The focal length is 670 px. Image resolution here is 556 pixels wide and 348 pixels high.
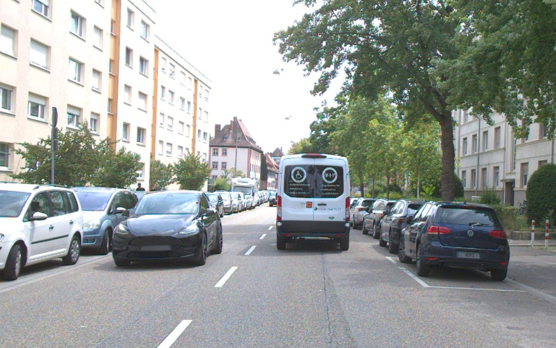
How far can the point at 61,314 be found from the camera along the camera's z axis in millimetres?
8874

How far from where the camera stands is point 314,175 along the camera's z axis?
1718 cm

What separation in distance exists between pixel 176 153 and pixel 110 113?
28.7m

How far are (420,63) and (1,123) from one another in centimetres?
2082

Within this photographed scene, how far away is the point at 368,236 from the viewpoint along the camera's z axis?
25239 millimetres

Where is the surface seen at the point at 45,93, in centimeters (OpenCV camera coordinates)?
(-1302, -430, 3856)

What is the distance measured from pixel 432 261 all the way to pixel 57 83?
32446 millimetres

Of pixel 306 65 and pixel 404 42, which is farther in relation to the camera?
pixel 306 65

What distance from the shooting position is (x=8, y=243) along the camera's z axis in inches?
467

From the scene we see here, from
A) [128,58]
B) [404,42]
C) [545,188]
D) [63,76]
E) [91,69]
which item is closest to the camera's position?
[545,188]

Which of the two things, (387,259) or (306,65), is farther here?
(306,65)

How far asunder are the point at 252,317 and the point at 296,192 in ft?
28.8

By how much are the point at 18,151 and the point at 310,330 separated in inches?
1182

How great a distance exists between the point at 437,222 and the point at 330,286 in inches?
111

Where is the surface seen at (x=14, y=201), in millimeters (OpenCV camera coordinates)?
(-5661, 573, 14779)

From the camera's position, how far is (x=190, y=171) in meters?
72.2

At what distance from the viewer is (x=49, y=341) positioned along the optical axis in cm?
720

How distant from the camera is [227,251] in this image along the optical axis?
17.8m

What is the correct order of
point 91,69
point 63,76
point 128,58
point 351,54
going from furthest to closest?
point 128,58 > point 91,69 > point 63,76 > point 351,54

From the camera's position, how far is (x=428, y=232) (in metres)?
12.7

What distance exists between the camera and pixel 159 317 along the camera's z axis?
27.7 feet

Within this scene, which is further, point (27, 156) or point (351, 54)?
point (27, 156)

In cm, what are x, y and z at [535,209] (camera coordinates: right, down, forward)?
(1071, 142, 2726)
